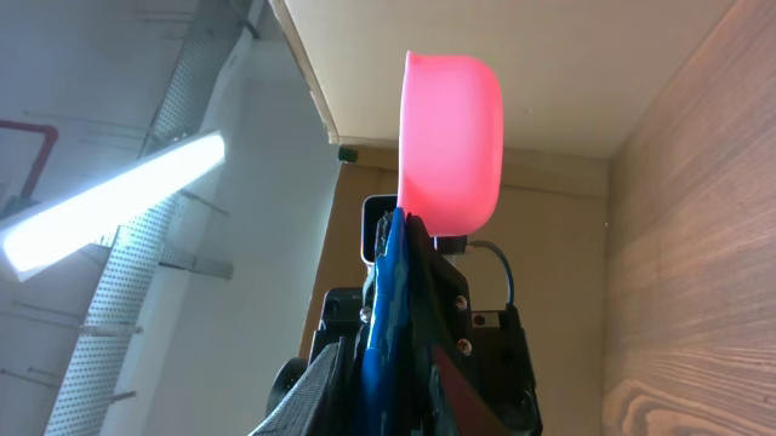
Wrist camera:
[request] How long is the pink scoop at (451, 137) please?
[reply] 2.7 in
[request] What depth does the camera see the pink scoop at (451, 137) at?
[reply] 5.4 in
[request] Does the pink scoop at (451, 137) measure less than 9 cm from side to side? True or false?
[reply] True
